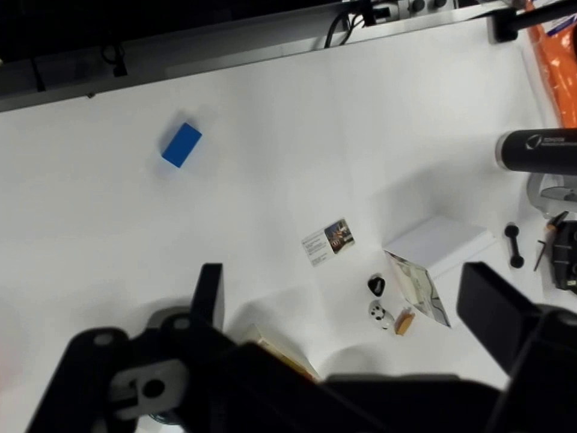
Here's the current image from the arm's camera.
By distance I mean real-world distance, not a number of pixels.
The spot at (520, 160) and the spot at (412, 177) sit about 17.5 cm from each other.
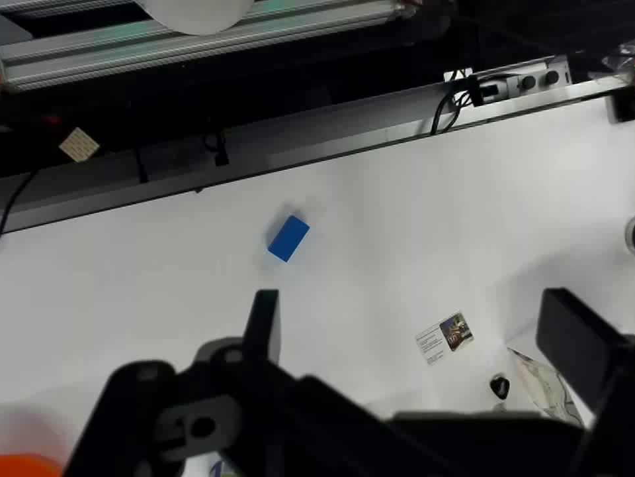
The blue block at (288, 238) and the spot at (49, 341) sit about 35.5 cm from each other.
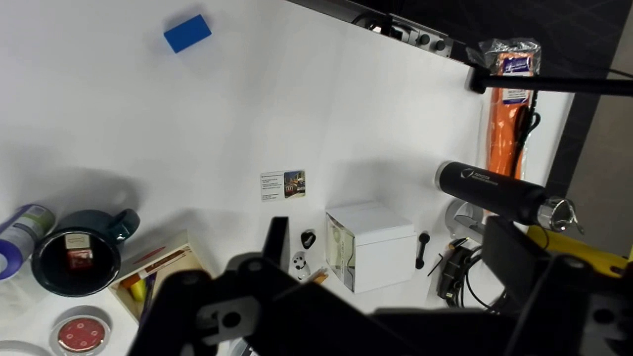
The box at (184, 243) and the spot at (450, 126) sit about 56.6 cm from each other.
